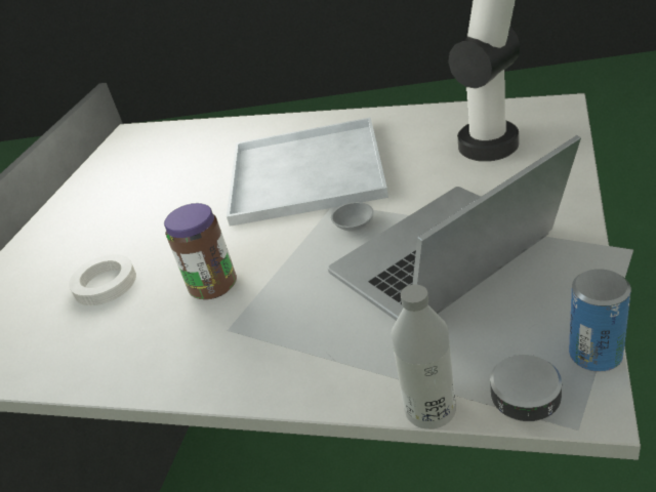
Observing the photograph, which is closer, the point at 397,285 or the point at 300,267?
the point at 397,285

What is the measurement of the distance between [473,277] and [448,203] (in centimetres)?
23.1

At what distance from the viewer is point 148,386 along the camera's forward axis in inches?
38.69

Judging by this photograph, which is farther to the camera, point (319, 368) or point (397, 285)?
point (397, 285)

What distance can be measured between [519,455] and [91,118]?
1.423 meters

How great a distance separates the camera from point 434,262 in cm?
88.3

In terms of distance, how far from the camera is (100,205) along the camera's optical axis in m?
1.442

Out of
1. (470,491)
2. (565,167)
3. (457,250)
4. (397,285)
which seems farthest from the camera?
(470,491)

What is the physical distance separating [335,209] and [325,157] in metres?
0.237

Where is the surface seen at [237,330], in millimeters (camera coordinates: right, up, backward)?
(-141, -131, -1044)

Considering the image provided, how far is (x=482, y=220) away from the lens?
90.1 centimetres

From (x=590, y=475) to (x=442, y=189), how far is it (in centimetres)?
97.7

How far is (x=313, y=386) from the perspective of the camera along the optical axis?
0.925m

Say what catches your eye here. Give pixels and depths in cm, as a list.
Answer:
- bottle [423, 361]: 76.2 cm
- jar [200, 250]: 105.3 cm
- tray [304, 172]: 138.9 cm
- can [599, 319]: 79.9 cm

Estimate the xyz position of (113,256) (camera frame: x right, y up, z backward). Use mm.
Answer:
(-393, -20, -1230)

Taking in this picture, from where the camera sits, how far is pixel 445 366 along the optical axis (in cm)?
78.1

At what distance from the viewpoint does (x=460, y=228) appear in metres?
0.872

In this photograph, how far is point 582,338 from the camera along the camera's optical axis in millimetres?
832
